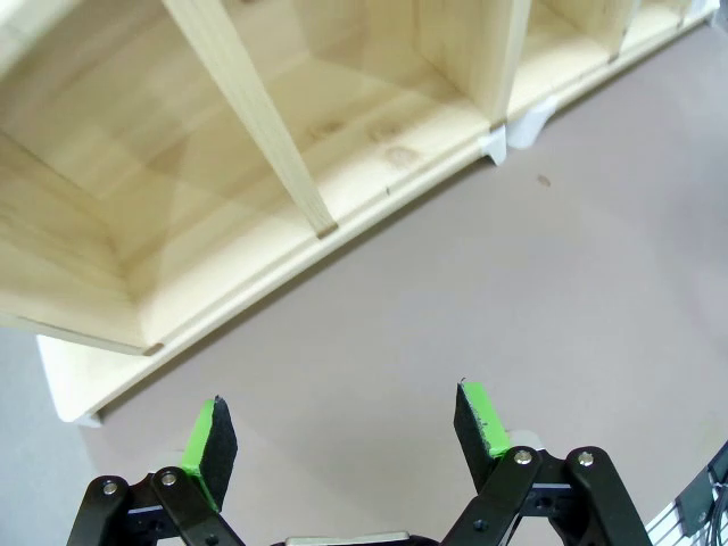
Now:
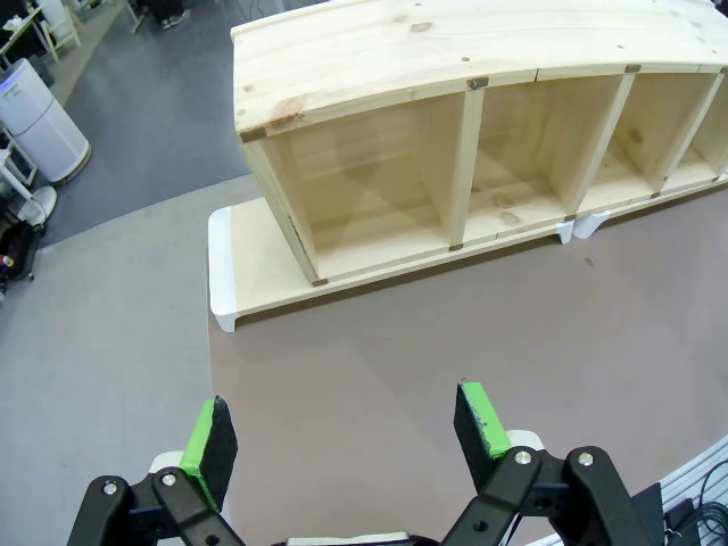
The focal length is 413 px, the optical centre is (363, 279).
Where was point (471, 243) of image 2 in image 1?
[350, 217]
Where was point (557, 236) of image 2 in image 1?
[486, 158]
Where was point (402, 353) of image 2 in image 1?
[301, 405]
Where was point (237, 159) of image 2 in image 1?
hidden
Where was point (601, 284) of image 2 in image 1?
[569, 210]
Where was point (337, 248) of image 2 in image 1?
[158, 290]
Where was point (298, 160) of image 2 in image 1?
[79, 181]
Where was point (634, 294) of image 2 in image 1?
[619, 210]
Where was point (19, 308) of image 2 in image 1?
out of view
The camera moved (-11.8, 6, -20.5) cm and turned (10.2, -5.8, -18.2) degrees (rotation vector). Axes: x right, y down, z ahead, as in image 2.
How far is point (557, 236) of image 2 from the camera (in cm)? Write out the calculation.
Match in image 1: (486, 158)
Lens distortion: too large to triangulate
Estimated depth ≈ 60.6 cm
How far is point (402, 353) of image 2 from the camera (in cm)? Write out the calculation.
Match in image 1: (301, 405)
Lens distortion: small
Corrected for the turn = (301, 405) rotated by (-10.2, 5.8, 18.2) degrees = (290, 466)
Shift in y = 466 - 353 = 113 px
Pixels from centre = 466 - 279 = 187 px
Depth = (focal length × move down - pixels from centre × move ahead) / shift = (413 × 6 - 187 × (-20.5)) / 113 = (2478 - (-3833.5)) / 113 = 6311.5 / 113 = 55.9 cm
